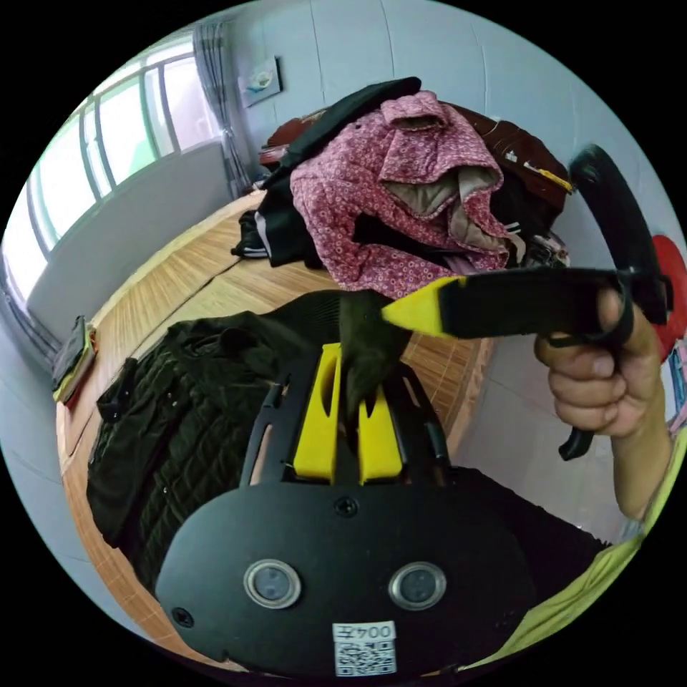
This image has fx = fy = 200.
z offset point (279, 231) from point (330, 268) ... 102 millimeters
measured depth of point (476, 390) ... 309 millimeters
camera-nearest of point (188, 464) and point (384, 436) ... Point (384, 436)
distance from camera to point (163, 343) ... 398 millimeters
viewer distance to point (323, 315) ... 400 millimeters
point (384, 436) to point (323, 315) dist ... 348 millimeters
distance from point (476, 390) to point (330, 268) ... 393 millimeters
